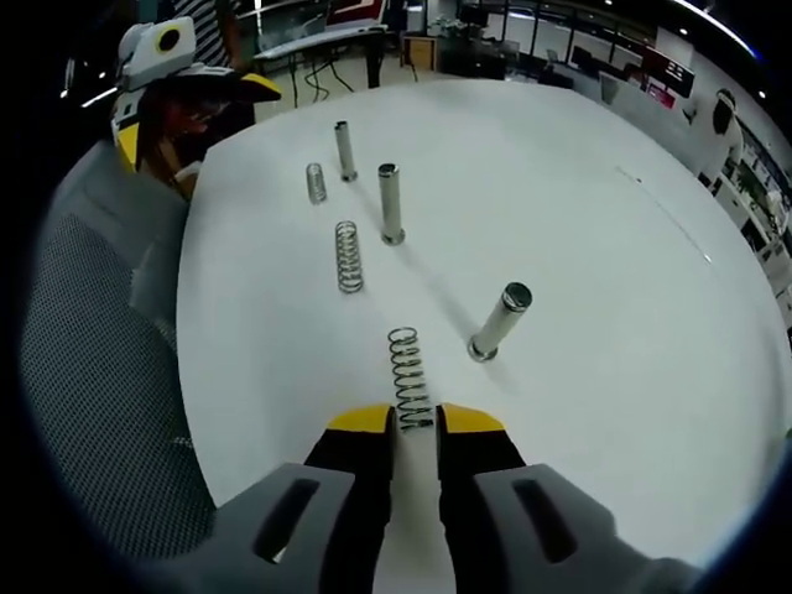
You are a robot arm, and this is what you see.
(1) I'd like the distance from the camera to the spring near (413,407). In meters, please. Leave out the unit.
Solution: 0.121
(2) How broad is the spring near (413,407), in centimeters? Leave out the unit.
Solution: 1.5
